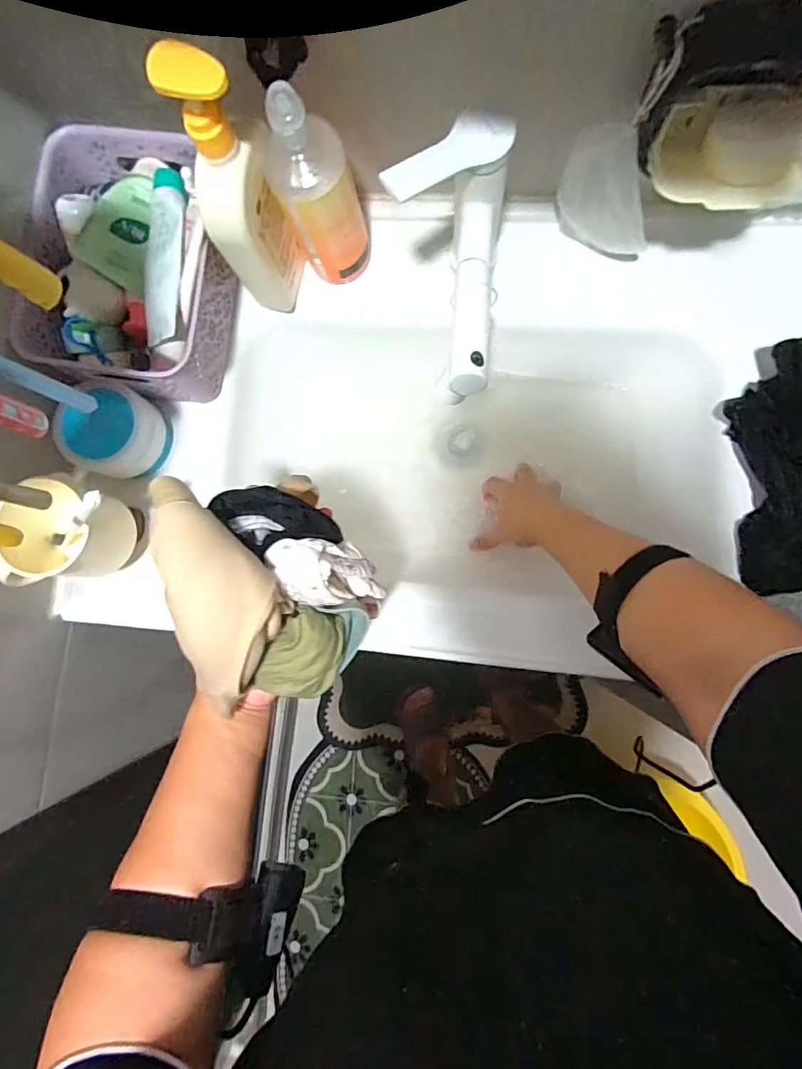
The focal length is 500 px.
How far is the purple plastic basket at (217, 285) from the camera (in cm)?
50.1
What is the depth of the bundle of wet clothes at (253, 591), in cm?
33.5
